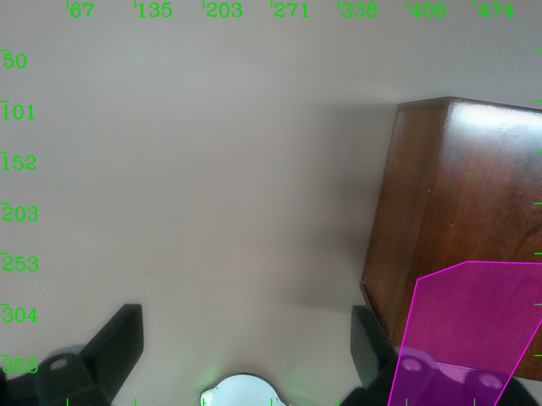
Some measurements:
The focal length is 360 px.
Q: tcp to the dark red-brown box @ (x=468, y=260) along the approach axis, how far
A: approx. 10.9 in
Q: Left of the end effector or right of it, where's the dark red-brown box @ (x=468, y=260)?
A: right
